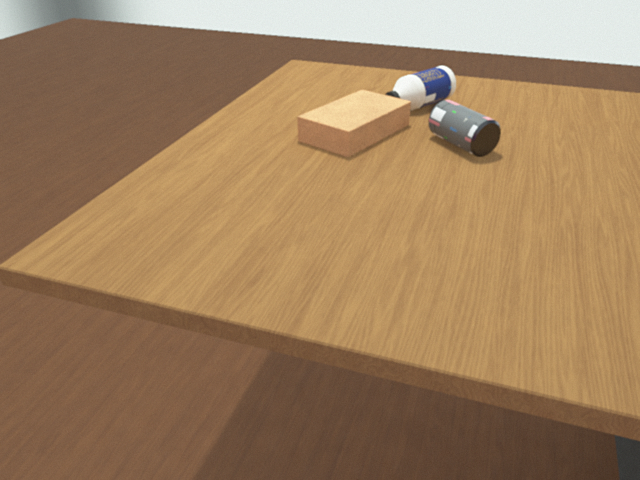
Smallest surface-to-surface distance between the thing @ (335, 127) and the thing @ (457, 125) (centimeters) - 5.7 centimeters
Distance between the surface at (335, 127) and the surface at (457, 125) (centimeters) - 20.9 centimeters
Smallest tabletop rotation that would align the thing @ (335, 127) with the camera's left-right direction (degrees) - 51 degrees
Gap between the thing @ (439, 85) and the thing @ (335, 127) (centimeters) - 1.5 centimeters
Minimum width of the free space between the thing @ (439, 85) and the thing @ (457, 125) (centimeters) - 10.1 centimeters
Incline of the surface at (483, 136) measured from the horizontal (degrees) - 90 degrees
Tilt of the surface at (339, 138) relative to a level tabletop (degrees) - 90 degrees
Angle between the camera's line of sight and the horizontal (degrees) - 32 degrees
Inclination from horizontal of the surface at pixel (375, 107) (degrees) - 0 degrees
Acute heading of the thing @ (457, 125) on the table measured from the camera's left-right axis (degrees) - 61 degrees
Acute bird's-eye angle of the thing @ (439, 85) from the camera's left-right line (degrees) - 41 degrees
